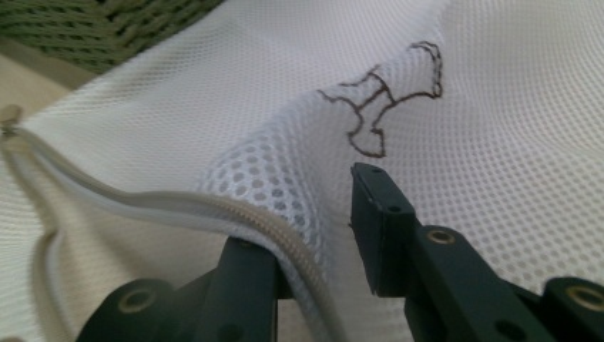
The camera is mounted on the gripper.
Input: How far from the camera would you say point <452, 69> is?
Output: 18.7 cm.
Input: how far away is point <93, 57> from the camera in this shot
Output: 23.7 cm.
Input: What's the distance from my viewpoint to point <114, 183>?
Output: 16.1 cm.
